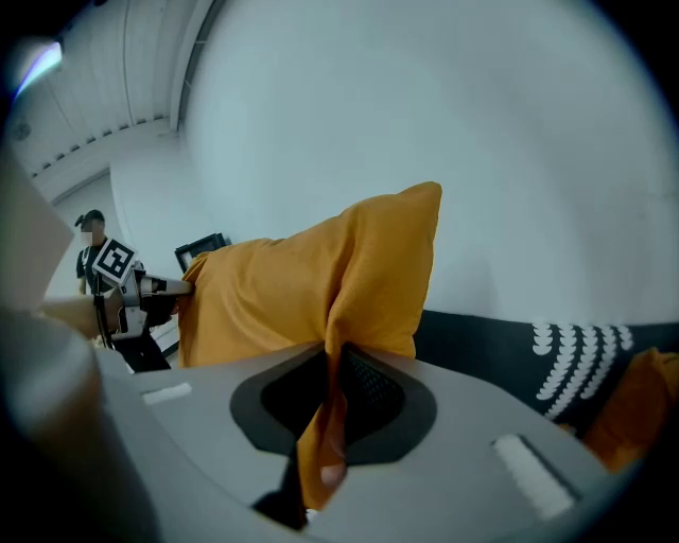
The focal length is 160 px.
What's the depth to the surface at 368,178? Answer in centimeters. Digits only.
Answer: 31.4
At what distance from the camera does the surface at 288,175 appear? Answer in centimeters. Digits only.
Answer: 45.0
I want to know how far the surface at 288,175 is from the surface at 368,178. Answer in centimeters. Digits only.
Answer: 28.2
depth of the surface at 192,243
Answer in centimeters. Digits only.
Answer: 86.7
